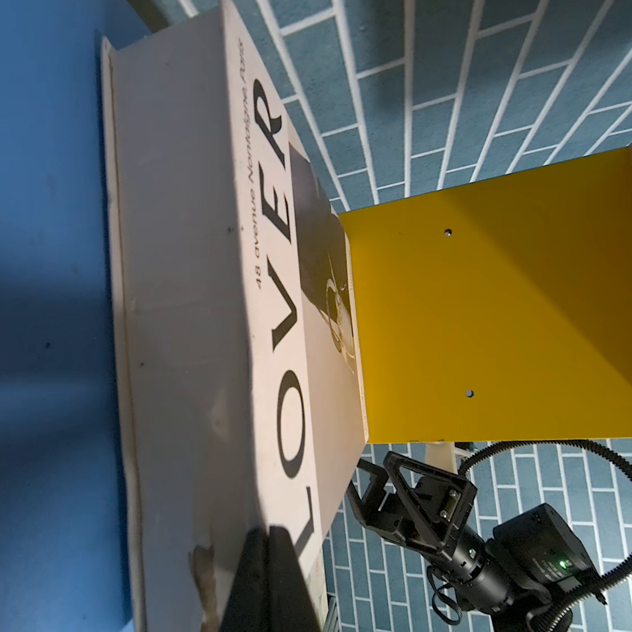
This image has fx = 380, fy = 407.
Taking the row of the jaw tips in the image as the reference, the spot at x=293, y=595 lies below it.
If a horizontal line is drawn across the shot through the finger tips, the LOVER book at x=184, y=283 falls above it.
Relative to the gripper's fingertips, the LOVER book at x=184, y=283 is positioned 2.0cm to the left, 5.1cm up and 3.4cm forward.
